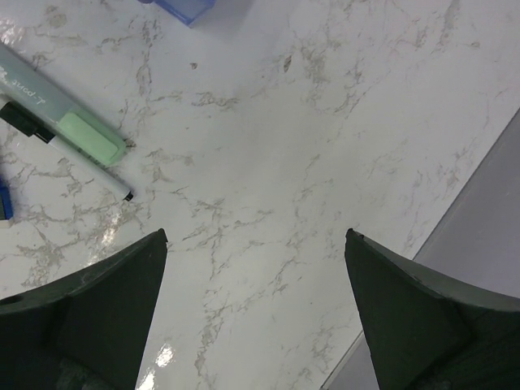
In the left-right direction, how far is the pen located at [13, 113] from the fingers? 16.4 centimeters to the left to line up with the pen located at [13, 113].
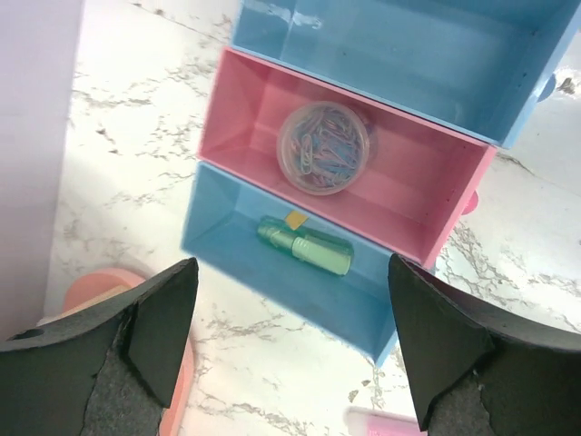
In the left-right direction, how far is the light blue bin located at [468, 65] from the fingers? 11.6 centimeters to the right to line up with the light blue bin located at [468, 65].
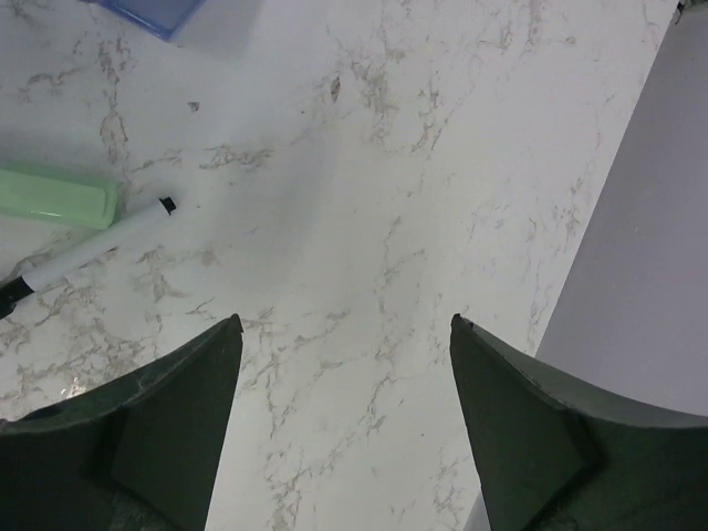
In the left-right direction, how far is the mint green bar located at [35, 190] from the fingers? 13.4 centimeters to the left to line up with the mint green bar located at [35, 190].
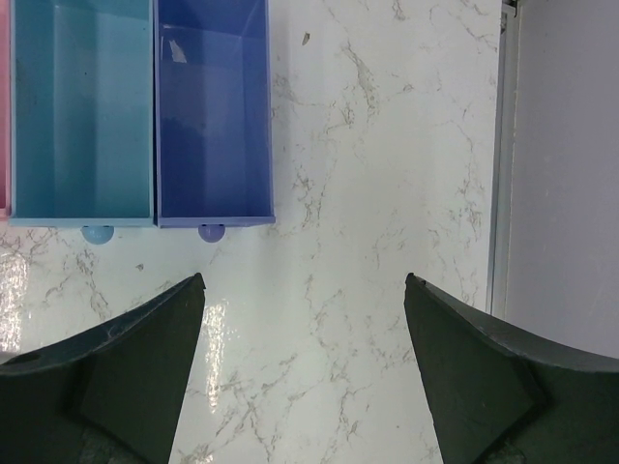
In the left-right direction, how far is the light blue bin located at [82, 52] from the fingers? 16.6 centimeters to the left to line up with the light blue bin located at [82, 52].
